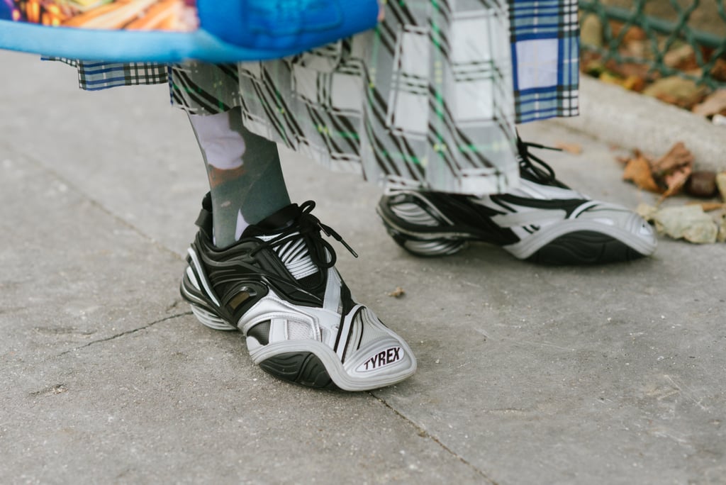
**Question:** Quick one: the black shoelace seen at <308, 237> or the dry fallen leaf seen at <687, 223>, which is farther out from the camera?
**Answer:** the dry fallen leaf

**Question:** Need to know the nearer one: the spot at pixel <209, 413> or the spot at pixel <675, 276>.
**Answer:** the spot at pixel <209, 413>

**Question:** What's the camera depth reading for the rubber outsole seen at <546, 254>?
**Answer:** approx. 1.35 m

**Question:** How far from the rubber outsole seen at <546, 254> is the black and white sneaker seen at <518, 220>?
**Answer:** approx. 0.05 m

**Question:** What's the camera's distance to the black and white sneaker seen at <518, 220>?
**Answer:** approx. 1.34 m

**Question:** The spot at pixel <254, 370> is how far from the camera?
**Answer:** approx. 1.18 m

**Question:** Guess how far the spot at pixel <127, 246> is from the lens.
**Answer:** approx. 1.46 m

